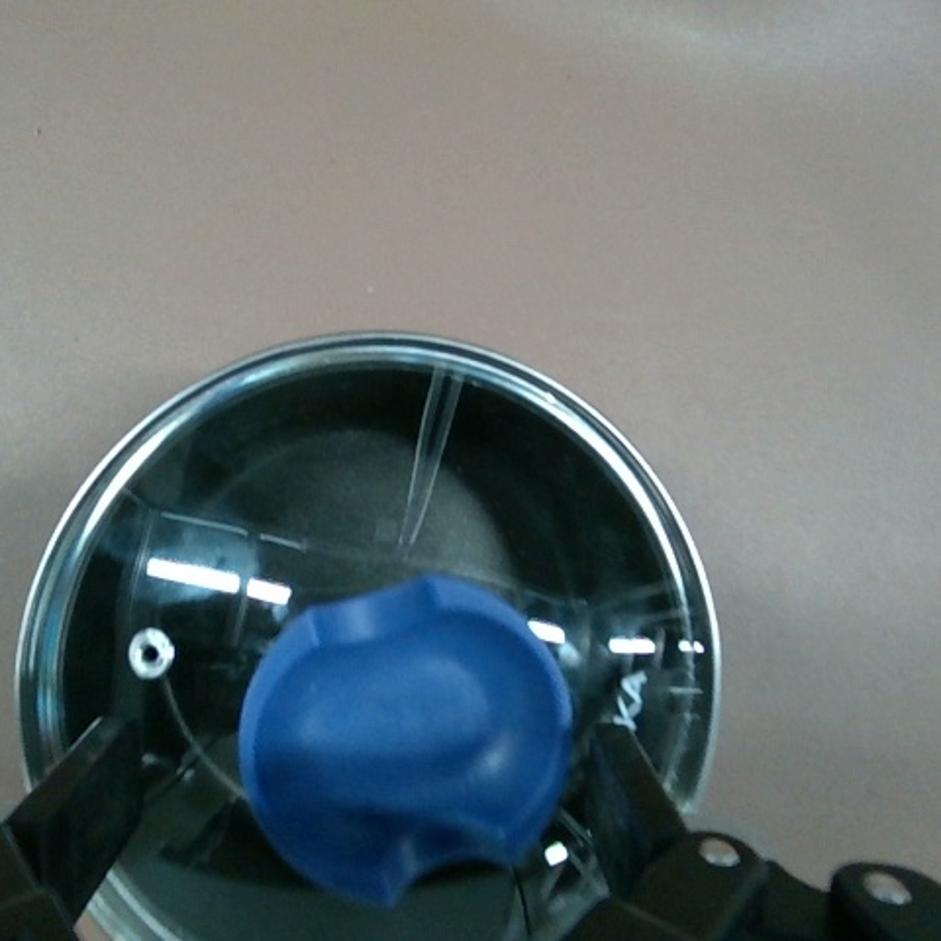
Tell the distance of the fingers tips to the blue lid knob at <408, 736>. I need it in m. The blue lid knob at <408, 736> is located 0.032 meters from the end effector's fingertips.
